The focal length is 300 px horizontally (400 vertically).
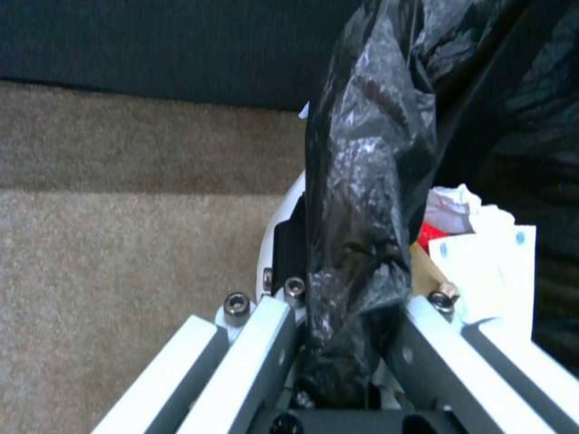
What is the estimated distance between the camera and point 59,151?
41.0cm

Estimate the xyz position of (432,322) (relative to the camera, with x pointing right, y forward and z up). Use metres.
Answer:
(0.040, 0.081, -0.022)

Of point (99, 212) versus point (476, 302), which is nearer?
point (476, 302)

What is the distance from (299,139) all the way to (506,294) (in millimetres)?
390

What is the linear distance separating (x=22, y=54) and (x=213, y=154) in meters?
0.265

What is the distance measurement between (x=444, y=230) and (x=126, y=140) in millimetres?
436

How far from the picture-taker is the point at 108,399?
1.137ft

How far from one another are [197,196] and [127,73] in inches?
8.34

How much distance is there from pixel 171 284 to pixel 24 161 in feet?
0.763

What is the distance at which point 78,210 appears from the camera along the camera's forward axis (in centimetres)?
39.6

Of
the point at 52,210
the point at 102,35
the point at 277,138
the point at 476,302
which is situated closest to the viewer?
the point at 476,302

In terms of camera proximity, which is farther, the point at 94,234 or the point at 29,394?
the point at 94,234

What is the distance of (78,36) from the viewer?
0.225 metres

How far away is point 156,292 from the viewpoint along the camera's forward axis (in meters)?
0.395

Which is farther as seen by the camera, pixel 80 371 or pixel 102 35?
pixel 80 371

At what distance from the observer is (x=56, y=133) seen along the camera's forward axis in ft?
1.367

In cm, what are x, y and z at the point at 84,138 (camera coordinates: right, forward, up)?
(-29.5, 42.6, 8.4)

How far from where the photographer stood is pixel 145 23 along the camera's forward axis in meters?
0.229

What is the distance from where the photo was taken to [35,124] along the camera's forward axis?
0.412 meters

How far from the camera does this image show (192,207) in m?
0.442

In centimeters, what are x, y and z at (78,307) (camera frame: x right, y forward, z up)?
(-26.1, 36.4, -8.6)

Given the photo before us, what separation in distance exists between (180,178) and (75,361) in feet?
0.720

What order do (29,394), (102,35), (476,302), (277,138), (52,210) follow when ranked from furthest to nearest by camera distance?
(277,138) > (52,210) > (29,394) > (102,35) > (476,302)
